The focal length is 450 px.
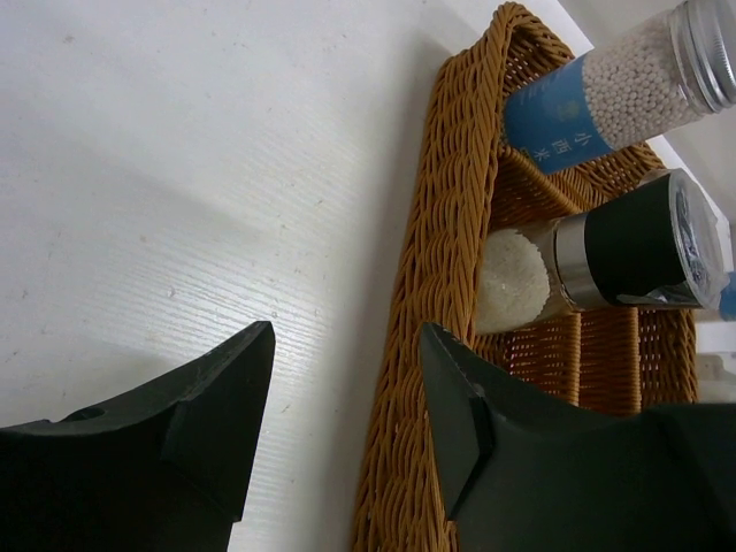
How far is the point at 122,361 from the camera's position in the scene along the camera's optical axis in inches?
6.89

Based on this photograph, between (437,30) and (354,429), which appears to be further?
(437,30)

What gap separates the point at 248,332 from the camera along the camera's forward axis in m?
0.13

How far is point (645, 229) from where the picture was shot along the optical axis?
184 millimetres

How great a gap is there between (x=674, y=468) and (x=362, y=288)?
8.74 inches

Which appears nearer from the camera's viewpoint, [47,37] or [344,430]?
[47,37]

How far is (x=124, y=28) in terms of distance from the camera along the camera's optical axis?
0.646ft

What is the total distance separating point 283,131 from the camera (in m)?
0.24

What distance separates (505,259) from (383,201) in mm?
80

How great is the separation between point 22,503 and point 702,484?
63mm

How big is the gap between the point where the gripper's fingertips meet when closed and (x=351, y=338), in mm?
95

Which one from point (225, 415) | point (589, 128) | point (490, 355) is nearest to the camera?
point (225, 415)

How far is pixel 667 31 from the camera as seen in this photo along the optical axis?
0.21 metres

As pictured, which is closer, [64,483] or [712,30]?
[64,483]

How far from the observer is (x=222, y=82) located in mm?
221

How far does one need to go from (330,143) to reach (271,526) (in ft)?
0.65

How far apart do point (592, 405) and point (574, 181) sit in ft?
0.67

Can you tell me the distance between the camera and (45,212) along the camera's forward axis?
16.8cm

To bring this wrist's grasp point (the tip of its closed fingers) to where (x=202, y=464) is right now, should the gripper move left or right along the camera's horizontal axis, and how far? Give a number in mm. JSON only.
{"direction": "left", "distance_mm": 27}

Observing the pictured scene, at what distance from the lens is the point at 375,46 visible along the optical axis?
0.959ft

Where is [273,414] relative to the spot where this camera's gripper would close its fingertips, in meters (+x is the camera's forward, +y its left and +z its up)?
(0.060, 0.036, -0.045)

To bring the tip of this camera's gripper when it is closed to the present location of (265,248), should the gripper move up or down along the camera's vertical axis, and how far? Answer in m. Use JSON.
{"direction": "up", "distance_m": 0.033}

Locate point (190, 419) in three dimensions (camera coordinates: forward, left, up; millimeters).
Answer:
(82, 31, -25)

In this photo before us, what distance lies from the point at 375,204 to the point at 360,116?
5.5 centimetres

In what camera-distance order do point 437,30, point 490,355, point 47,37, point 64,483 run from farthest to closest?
point 437,30 → point 490,355 → point 47,37 → point 64,483

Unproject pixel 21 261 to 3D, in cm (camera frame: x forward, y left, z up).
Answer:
(16.1, 12.3, 0.8)

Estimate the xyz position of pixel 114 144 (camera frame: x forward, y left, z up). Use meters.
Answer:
(0.186, 0.103, 0.058)
